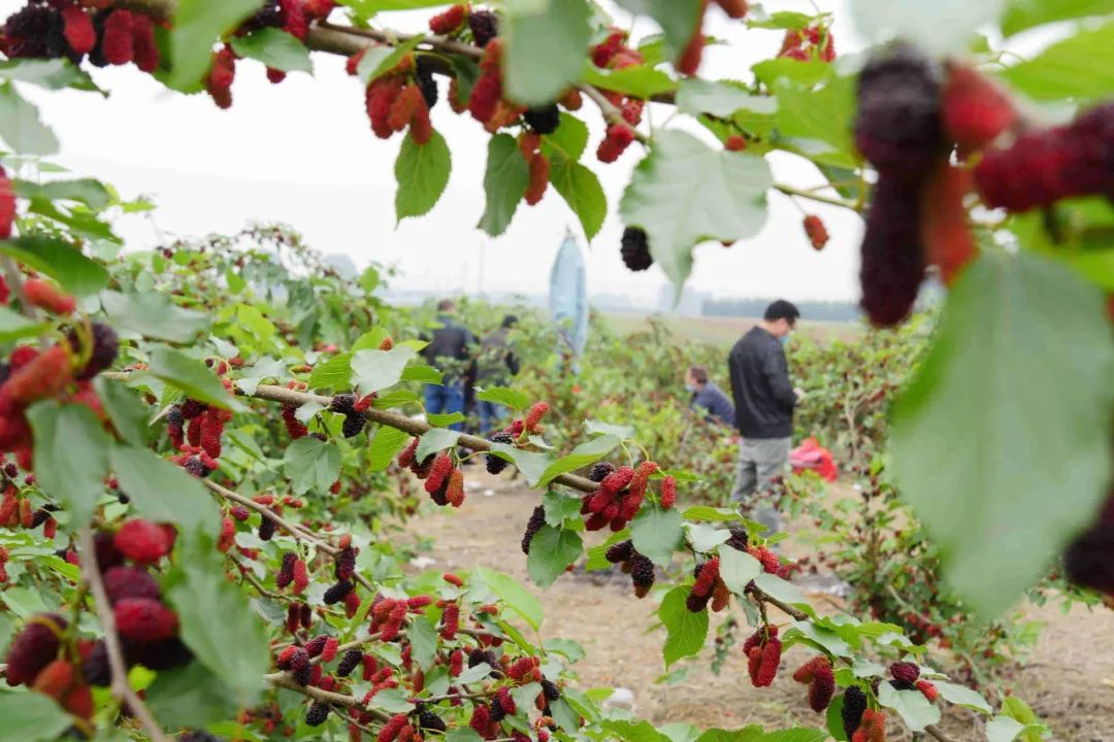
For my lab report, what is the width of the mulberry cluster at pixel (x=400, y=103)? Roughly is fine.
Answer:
0.04 m
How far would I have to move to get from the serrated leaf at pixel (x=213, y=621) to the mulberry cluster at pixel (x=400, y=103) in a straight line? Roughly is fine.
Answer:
0.28 m
